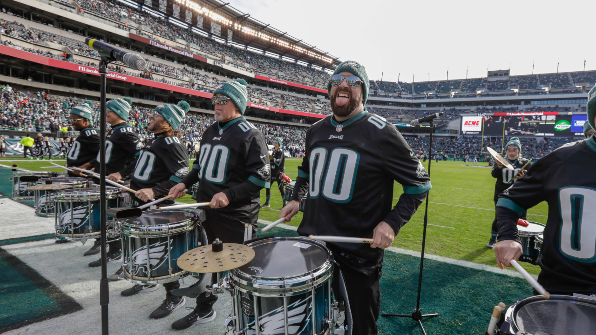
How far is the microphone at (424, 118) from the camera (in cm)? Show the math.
Opposite edges: (410, 124), (443, 114)
Actual span across the line of sight ≈ 39.2 cm
Span in pixels = sqrt((443 - 410)^2 + (124 - 114)^2) = 34 px
Focal length ≈ 280 px
Depth = focal length * actual span / span in pixels = 280 * 39.2 / 34 = 322.8 cm
